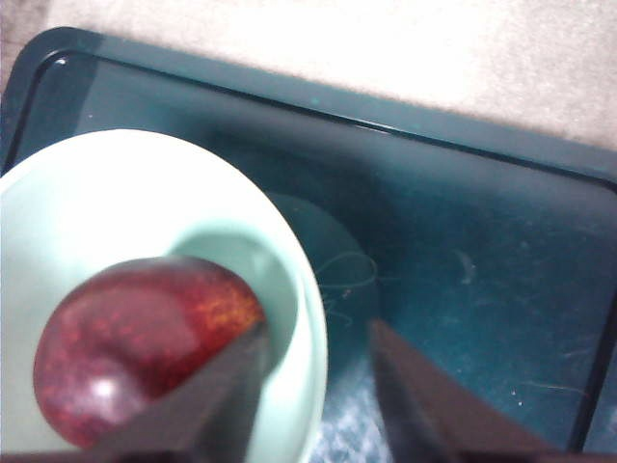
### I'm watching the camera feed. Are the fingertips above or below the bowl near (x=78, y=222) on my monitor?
Below

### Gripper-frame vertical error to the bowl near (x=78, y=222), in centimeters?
Up: 2.2 cm

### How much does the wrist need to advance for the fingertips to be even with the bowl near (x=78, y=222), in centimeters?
Around 3.2 cm

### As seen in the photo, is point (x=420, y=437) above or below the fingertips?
Below

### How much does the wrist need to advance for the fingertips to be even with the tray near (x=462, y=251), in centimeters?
Around 3.3 cm

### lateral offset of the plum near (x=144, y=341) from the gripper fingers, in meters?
Left: 0.044 m

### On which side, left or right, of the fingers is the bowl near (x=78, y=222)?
Left

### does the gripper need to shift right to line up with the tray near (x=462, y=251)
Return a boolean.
True

